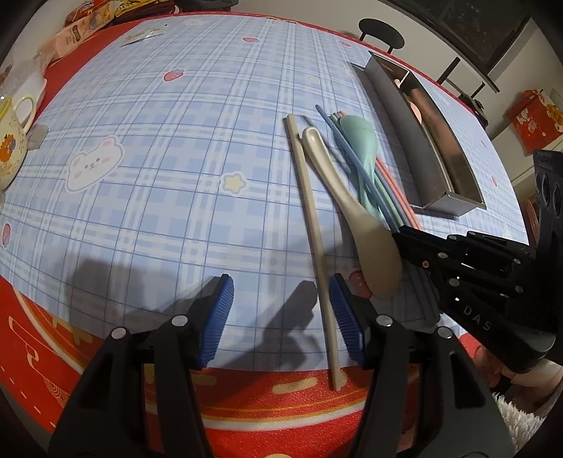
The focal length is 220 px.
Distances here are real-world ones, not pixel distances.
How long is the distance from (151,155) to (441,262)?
0.221 metres

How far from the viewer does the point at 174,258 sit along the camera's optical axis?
0.404 feet

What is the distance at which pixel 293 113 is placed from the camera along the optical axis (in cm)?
19.2

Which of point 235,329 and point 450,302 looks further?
point 235,329

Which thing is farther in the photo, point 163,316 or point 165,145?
point 165,145

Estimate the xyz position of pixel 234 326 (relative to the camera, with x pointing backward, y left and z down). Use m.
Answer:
(-0.117, 0.028, 0.060)

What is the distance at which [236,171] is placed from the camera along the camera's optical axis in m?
0.155

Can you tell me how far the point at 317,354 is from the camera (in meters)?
0.120

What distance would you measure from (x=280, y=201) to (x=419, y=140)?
0.544ft

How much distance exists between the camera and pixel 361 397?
0.369ft

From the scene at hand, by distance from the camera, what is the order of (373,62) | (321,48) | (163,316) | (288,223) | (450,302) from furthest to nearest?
(321,48)
(373,62)
(288,223)
(163,316)
(450,302)

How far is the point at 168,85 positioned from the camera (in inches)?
6.95

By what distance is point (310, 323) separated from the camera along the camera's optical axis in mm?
127

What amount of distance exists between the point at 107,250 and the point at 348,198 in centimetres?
18.1

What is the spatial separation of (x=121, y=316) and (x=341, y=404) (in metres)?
0.158

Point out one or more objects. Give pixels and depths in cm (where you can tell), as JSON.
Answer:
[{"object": "beige chopstick", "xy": [314, 226], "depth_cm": 15.0}, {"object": "beige spoon", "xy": [354, 215], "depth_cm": 15.4}, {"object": "red tablecloth", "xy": [52, 352]}]

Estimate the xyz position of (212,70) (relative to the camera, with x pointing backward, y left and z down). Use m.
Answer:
(-0.198, 0.083, -0.184)

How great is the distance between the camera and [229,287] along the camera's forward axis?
11.4 cm
